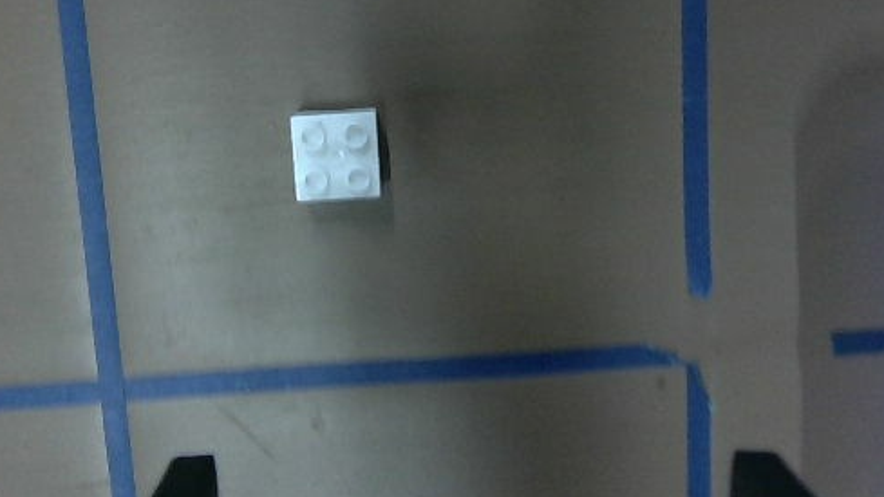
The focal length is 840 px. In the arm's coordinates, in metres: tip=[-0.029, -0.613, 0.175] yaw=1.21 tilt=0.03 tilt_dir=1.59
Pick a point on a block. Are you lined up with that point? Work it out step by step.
Block: at (333, 143)
Where the gripper would land: (433, 258)
Error right in the picture ≈ -0.038 m
Error up in the picture ≈ 0.049 m
Picture right, in the arm's axes = (cos(yaw), sin(yaw)) = (cos(1.21), sin(1.21)) = (0.353, 0.936)
Picture up, in the arm's axes = (-sin(yaw), cos(yaw)) = (-0.936, 0.353)
Move = error right · picture right + error up · picture up = -0.038 · (0.353, 0.936) + 0.049 · (-0.936, 0.353) = (-0.059, -0.018) m
Goal = tip + move = (-0.029, -0.613) + (-0.059, -0.018) = (-0.088, -0.631) m
Length of the move = √((-0.059)² + (-0.018)²) = 0.062 m
Lined up (within 0.02 m)? 0.062 ≥ 0.02, so no
